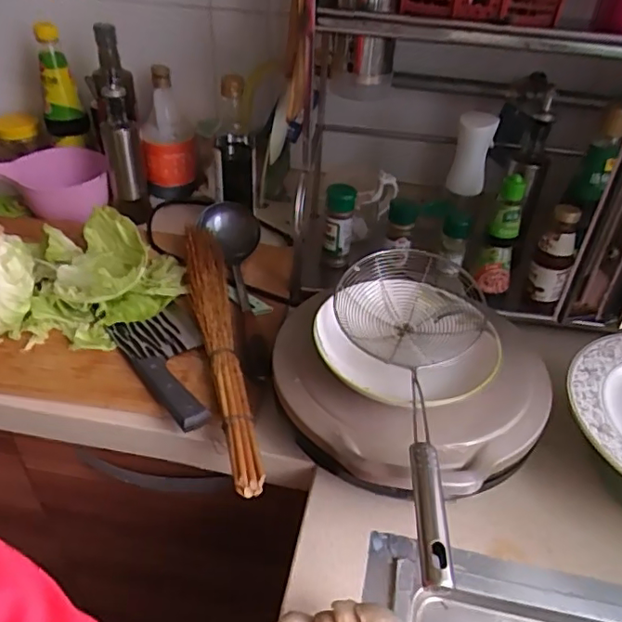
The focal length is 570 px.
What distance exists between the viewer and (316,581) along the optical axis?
0.487m

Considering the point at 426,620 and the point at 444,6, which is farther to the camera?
the point at 444,6

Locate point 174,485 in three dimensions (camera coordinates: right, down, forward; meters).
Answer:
(-0.165, 0.211, 0.690)

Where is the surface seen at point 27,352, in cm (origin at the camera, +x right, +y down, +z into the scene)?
(-33.2, 4.8, 66.8)

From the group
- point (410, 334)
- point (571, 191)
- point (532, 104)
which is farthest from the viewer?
point (532, 104)

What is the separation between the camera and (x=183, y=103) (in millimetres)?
1021

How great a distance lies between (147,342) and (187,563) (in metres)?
0.368

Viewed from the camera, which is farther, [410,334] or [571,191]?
[571,191]

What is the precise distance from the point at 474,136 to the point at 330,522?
0.505 m

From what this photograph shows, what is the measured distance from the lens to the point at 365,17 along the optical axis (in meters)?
0.616

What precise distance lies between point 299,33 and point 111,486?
0.632 meters

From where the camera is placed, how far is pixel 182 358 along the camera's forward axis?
2.185ft

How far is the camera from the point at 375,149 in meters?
0.883

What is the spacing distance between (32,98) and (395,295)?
881 millimetres

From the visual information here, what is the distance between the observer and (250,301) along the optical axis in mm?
754

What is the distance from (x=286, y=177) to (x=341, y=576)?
2.355 ft

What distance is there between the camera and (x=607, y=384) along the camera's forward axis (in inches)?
22.69

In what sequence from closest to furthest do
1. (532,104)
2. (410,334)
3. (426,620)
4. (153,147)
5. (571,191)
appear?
(426,620) → (410,334) → (571,191) → (532,104) → (153,147)

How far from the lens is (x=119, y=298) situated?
726mm

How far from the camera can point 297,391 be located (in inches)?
21.75

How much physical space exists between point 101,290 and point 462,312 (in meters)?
0.422

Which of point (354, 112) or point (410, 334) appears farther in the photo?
point (354, 112)

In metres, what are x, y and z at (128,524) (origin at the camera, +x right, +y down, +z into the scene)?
(-0.261, 0.305, 0.815)
